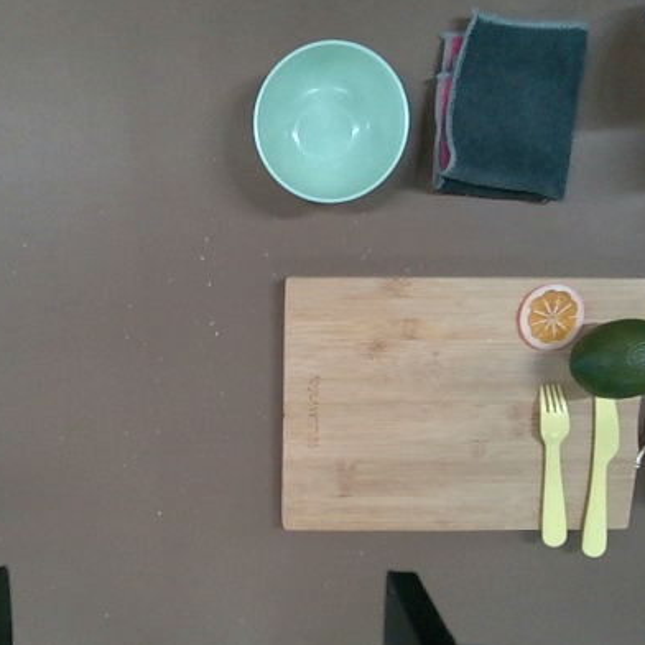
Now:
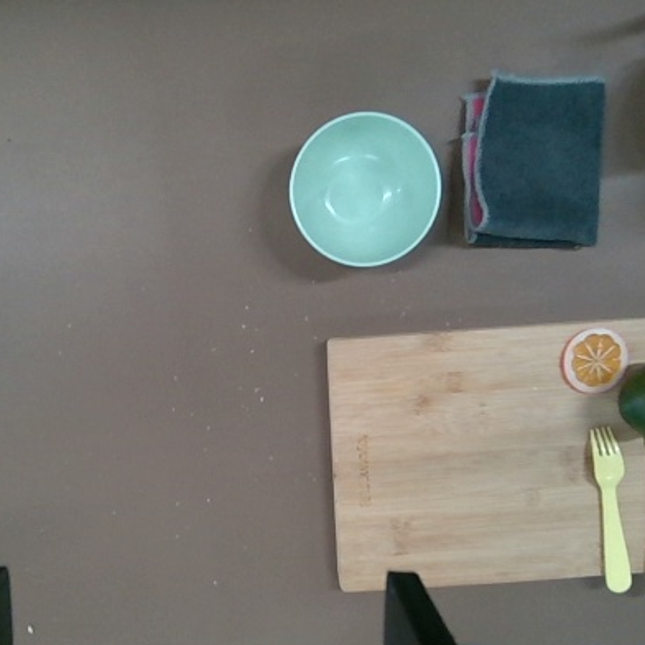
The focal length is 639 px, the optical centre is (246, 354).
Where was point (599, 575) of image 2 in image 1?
[536, 529]
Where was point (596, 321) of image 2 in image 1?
[556, 278]
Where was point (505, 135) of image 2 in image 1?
[481, 78]
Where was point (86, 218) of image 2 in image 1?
[47, 134]
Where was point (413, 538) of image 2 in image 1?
[358, 482]
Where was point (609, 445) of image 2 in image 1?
[557, 402]
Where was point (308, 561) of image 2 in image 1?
[253, 498]
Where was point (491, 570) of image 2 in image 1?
[431, 517]
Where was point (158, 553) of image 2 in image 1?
[105, 481]
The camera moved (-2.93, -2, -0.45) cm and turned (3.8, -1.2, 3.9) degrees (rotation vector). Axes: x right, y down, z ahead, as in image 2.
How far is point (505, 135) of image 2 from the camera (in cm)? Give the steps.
Match in image 1: (481, 78)
Lens distortion: small
Corrected for the turn = (481, 78) rotated by (-3.8, 1.2, -3.9) degrees = (472, 110)
Parallax in x = 472 - 505 = -33 px
Pixels from centre = 472 - 246 = 226 px
Depth = (focal length * move right - pixels from centre * move ahead) / parallax = (639 * (-2.93) - 226 * (-0.45)) / (-33) = (-1872.27 - (-101.7)) / (-33) = -1770.57 / (-33) = 53.7 cm
